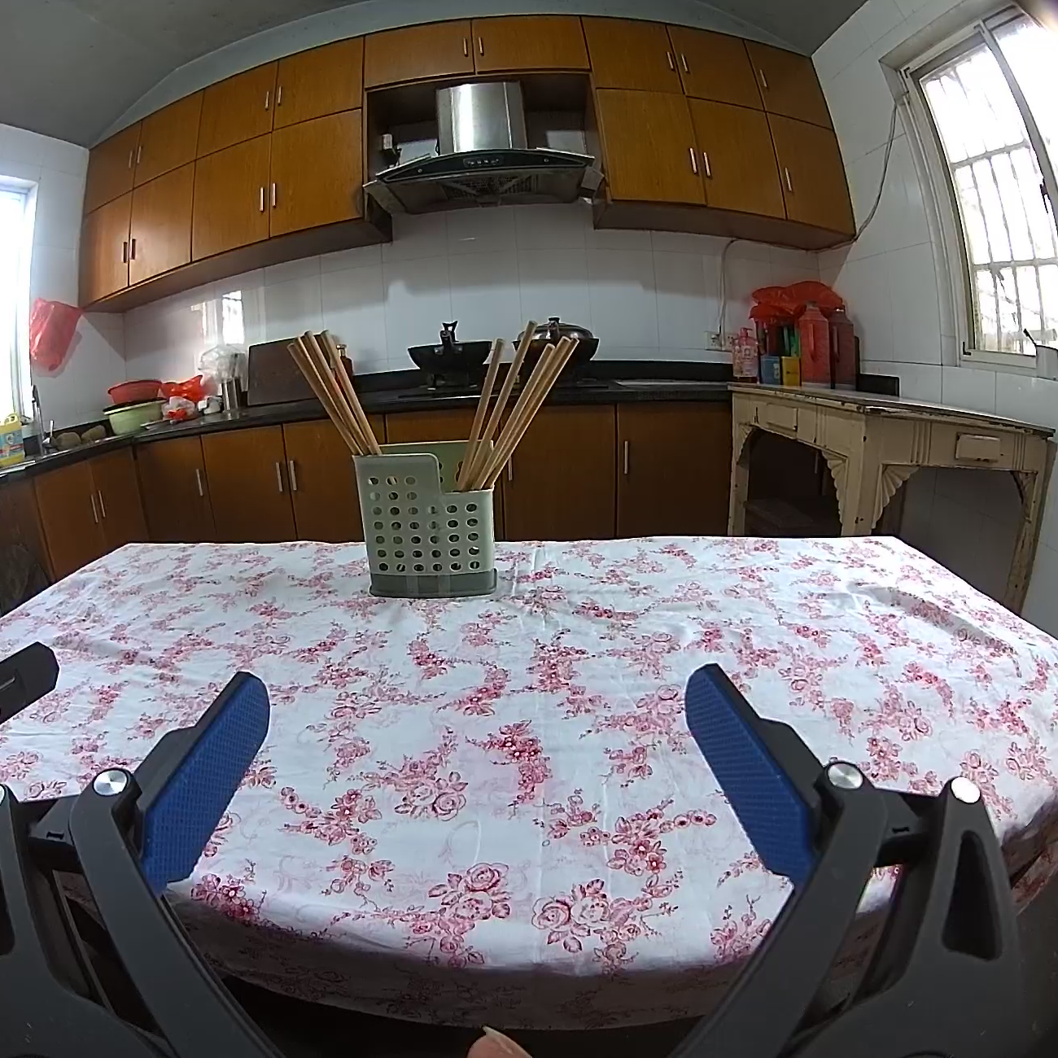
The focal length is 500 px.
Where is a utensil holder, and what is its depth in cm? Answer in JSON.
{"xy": [427, 534], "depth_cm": 46.9}
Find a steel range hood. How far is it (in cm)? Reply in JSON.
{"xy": [486, 163], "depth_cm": 142.3}
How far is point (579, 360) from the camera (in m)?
1.73
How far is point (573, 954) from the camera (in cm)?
14.7
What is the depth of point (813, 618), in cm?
38.6
